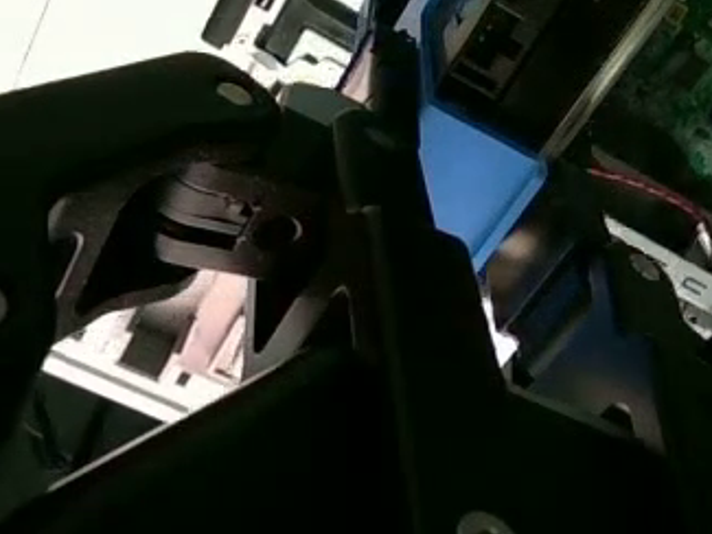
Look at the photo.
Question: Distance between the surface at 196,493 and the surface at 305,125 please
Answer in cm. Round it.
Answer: From the surface at 196,493 to the surface at 305,125 it is 6 cm.

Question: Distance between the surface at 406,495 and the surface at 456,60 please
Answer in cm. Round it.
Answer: From the surface at 406,495 to the surface at 456,60 it is 9 cm.

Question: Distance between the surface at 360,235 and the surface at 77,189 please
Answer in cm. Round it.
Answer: From the surface at 360,235 to the surface at 77,189 it is 3 cm.

